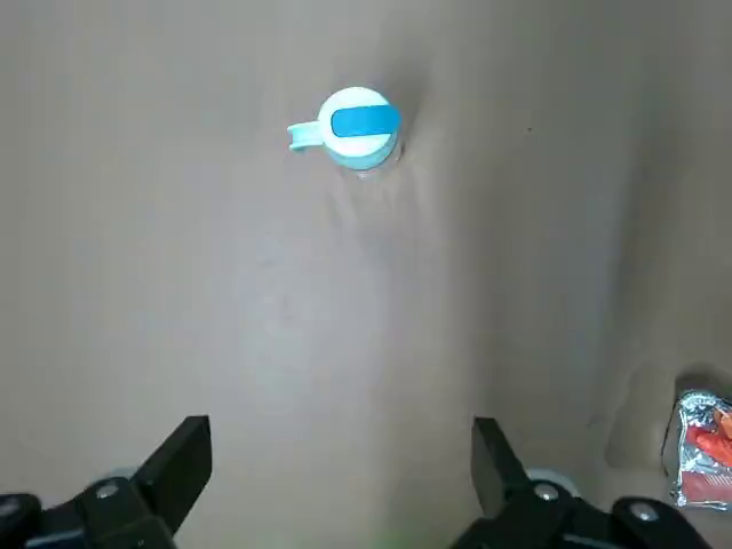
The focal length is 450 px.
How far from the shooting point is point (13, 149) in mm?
555

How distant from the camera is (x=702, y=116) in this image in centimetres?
51.5

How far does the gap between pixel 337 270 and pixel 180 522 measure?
1.512 feet

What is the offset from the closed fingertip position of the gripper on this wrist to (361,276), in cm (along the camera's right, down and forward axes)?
(0.1, -5.7, 41.4)

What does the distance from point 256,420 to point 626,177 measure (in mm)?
572

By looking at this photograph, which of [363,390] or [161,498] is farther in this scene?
[363,390]

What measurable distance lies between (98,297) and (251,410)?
254 millimetres

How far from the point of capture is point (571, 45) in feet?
1.660

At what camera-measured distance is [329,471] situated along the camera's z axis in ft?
2.062

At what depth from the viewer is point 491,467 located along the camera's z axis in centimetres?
11.3

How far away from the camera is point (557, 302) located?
1.858 feet

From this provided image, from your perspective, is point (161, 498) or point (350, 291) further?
point (350, 291)

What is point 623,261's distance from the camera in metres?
0.552

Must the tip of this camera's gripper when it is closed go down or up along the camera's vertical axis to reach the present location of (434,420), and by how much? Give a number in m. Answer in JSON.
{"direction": "down", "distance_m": 0.140}

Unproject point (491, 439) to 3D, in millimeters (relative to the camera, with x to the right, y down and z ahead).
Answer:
(33, 43, 120)

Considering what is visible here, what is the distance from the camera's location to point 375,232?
21.97 inches

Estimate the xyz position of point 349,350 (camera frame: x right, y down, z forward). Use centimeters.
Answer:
(-2.5, 9.3, 59.1)

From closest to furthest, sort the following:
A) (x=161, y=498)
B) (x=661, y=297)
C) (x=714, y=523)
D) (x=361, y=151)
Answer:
(x=161, y=498) < (x=361, y=151) < (x=661, y=297) < (x=714, y=523)

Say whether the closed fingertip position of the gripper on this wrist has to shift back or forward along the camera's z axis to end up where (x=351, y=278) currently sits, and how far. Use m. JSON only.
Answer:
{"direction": "forward", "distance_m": 0.415}

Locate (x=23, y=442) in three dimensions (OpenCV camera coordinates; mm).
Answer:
(-500, 234, 639)

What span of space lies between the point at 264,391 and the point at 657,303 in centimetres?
52.7

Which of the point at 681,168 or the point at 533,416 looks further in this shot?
the point at 533,416

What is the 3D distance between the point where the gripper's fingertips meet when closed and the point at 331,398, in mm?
465

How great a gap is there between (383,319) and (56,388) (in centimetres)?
47.3

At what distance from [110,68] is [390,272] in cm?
42.2

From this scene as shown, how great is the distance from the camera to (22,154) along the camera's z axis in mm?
556

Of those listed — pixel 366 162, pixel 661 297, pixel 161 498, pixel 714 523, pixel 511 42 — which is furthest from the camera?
pixel 714 523
